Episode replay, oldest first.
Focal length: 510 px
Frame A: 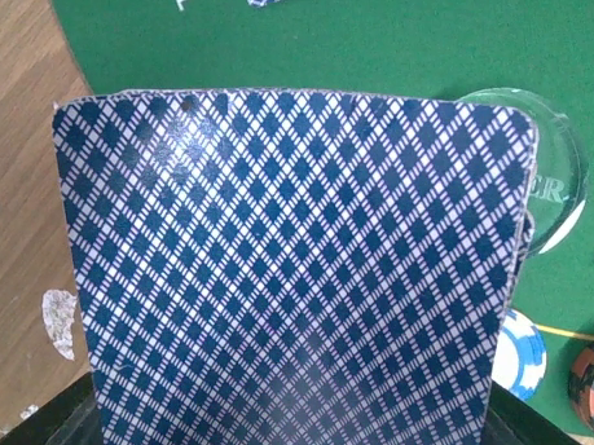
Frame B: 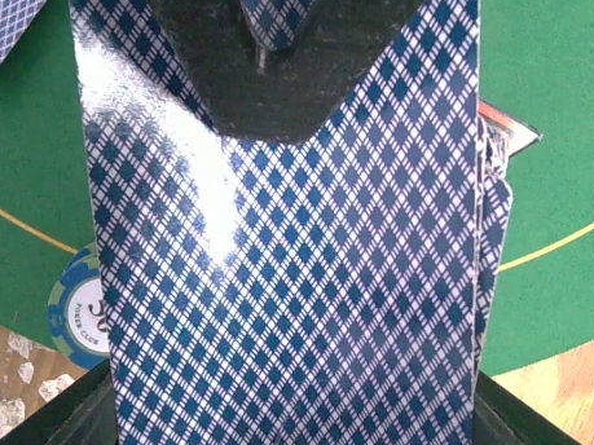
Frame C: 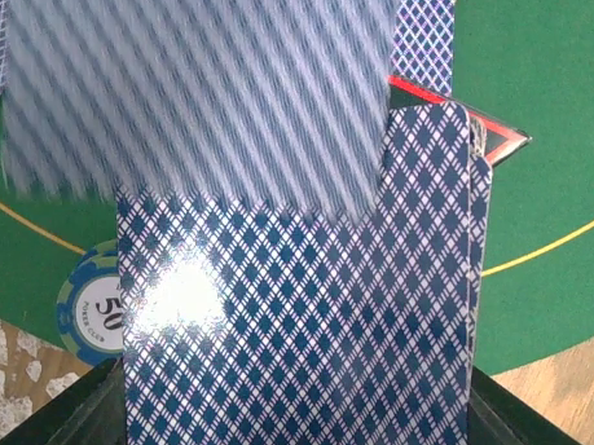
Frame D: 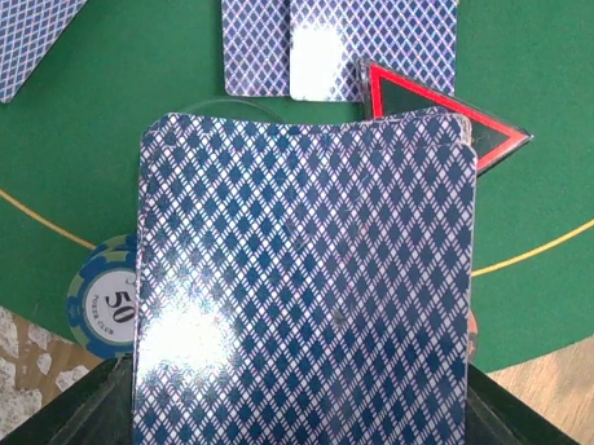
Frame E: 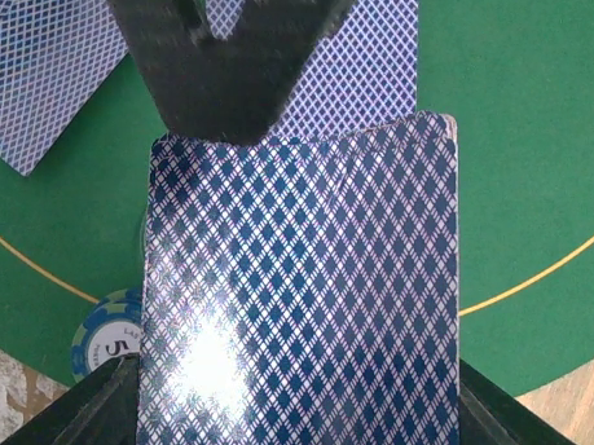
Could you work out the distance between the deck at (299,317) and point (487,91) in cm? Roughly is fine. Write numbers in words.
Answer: Seventeen centimetres.
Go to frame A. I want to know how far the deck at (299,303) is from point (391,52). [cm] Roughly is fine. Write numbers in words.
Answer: Fourteen centimetres.
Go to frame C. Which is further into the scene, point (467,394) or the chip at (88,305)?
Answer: The chip at (88,305).
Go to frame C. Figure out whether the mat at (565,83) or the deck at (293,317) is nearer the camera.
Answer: The deck.
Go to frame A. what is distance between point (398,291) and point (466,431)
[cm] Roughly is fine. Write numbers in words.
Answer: Two centimetres.
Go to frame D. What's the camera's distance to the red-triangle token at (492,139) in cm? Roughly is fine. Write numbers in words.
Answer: Eighteen centimetres.
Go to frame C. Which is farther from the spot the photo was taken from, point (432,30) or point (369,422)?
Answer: Point (432,30).
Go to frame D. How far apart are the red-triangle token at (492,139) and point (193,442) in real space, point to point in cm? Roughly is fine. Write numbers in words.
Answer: Fifteen centimetres.
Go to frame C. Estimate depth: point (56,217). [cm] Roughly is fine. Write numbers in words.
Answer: Nineteen centimetres.
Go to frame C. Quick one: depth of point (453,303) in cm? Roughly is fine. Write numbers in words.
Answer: Seven centimetres.
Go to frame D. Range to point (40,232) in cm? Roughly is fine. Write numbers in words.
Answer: Nineteen centimetres.
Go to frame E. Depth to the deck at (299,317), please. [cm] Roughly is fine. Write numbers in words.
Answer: Nine centimetres.
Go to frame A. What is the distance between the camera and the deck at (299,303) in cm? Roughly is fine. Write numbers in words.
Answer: Six centimetres.
